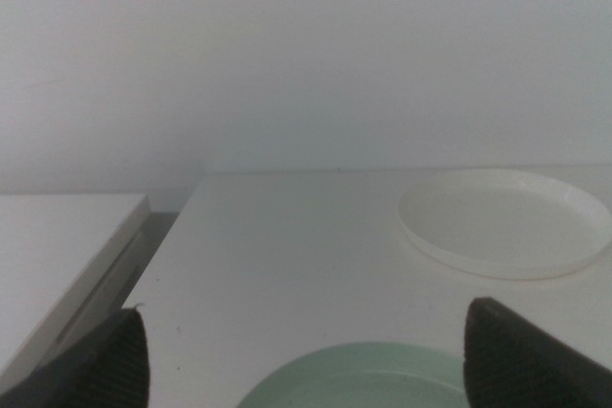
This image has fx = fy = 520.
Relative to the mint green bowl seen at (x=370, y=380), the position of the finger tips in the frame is higher.
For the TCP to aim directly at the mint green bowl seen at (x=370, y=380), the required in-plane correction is 0.048 m right and 0.159 m down.
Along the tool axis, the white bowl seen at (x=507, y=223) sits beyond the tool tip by 0.359 m.
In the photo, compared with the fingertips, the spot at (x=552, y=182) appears higher.
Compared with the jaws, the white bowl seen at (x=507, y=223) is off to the right.
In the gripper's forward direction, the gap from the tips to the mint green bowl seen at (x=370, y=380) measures 0.173 m.
